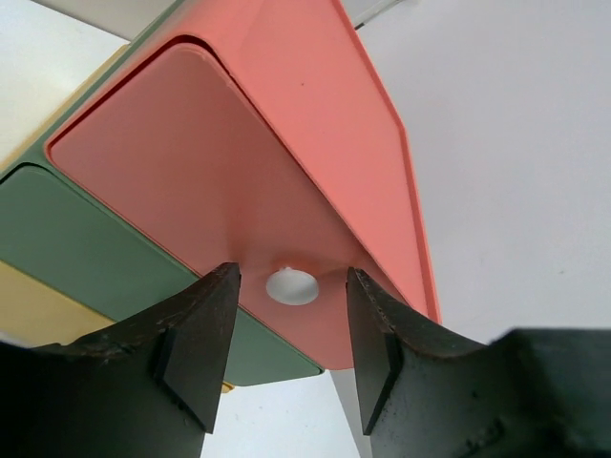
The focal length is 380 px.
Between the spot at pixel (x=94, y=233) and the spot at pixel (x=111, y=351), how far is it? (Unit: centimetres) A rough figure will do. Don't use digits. Ten centimetres.
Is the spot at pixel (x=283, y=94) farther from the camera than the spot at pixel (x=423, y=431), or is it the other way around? The spot at pixel (x=283, y=94).
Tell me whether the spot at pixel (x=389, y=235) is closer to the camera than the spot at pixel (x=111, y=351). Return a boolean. False
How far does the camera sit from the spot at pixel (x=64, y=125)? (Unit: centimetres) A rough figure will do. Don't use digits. Eleven centimetres.
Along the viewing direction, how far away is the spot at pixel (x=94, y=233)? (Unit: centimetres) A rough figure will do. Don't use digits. Fourteen centimetres.
